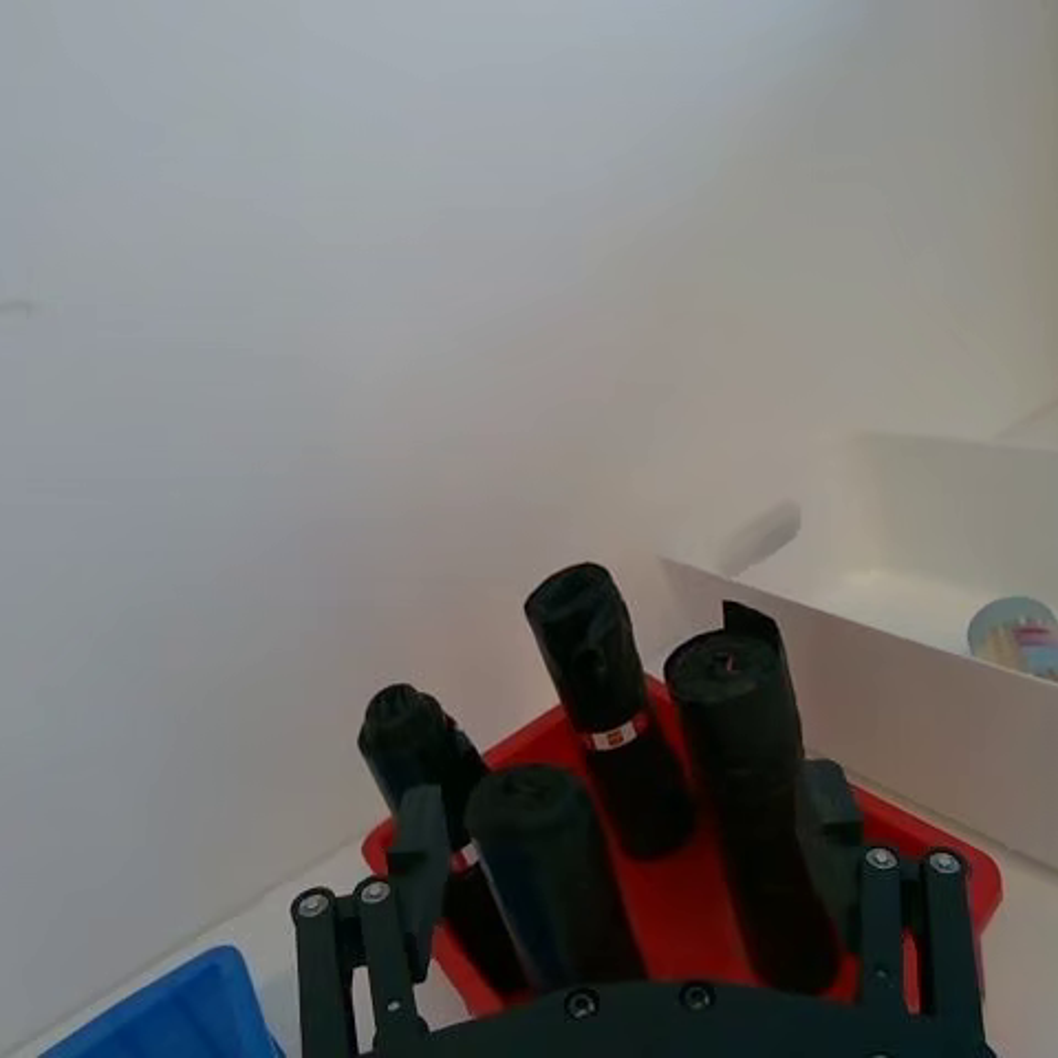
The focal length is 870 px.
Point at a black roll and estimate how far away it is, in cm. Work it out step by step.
Location: (574, 611)
Edge pixels: (573, 728), (647, 698)
Size in the image = √((647 − 573)² + (728 − 698)²) = 80 px
True size ≈ 3.8 cm
Depth = focal length × true size ÷ size in the image = 870 × 3.8 ÷ 80 = 41.3 cm
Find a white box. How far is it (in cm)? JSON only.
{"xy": [873, 567], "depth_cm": 63.9}
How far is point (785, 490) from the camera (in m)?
0.605
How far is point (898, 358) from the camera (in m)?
0.713
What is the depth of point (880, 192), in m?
0.663
